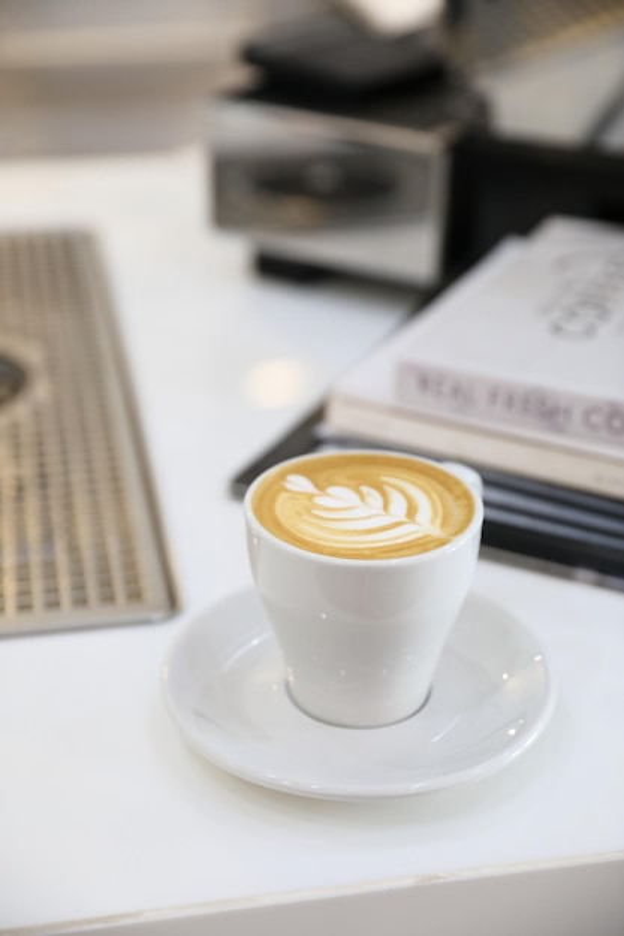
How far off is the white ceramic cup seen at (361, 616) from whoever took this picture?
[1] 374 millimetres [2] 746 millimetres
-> [2]
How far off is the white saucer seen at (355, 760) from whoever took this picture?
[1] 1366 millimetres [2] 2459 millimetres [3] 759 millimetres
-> [3]
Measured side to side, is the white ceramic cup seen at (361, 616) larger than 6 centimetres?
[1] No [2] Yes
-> [2]
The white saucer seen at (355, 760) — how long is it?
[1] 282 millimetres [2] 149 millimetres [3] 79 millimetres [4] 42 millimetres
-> [2]
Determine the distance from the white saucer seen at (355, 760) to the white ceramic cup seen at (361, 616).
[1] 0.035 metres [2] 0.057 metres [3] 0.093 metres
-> [2]
